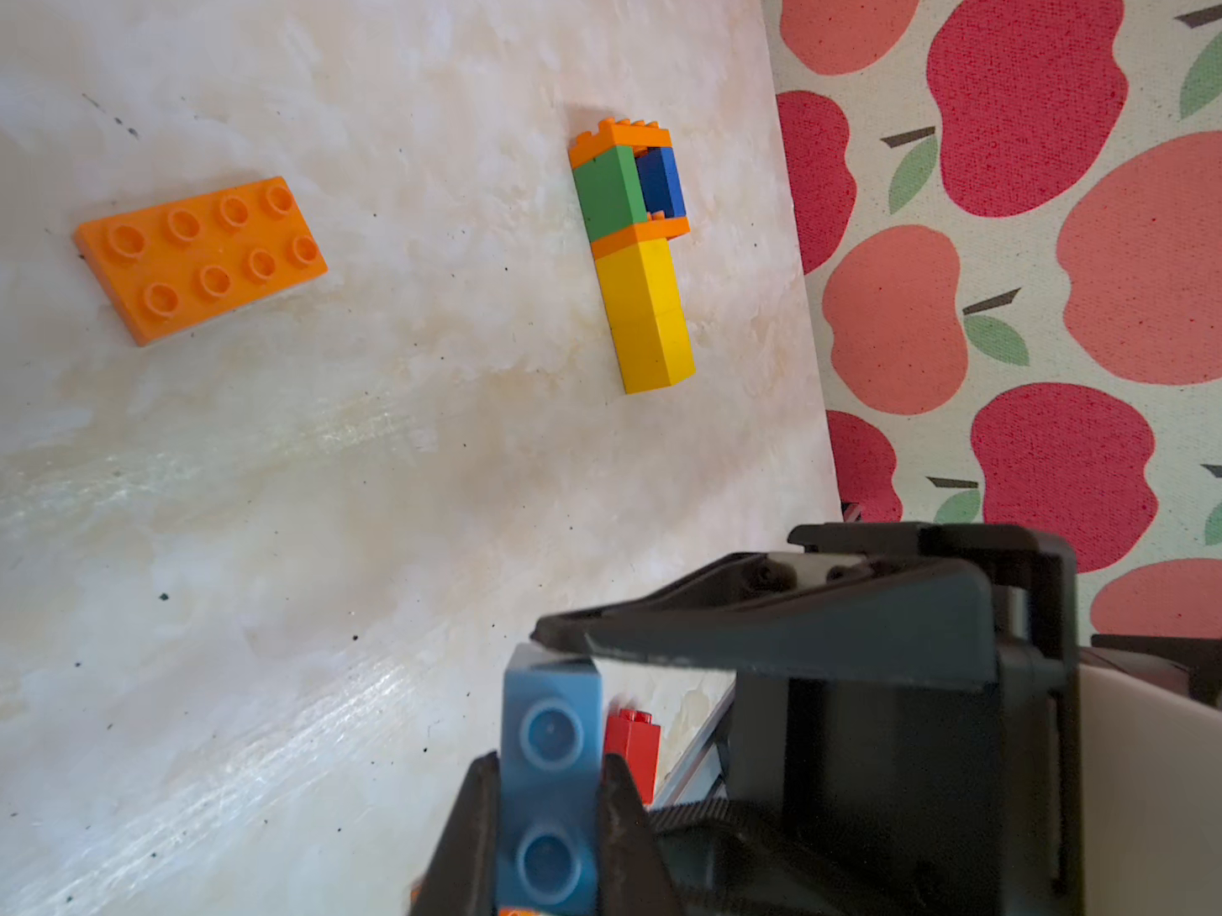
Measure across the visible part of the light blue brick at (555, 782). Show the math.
Actual span ≈ 1.4 cm
Edge pixels: (501, 780), (599, 785)
Apparent span = sqrt((599 - 501)^2 + (785 - 780)^2) = 98 px
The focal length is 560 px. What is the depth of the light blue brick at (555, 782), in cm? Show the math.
Depth = focal length * actual span / apparent span = 560 * 1.4 / 98 = 8.0 cm
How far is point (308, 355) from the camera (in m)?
0.204
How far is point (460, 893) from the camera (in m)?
0.065
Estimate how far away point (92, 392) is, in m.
0.159
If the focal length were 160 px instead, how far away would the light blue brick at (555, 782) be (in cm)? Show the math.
Depth = focal length * actual span / apparent span = 160 * 1.4 / 98 = 2.3 cm
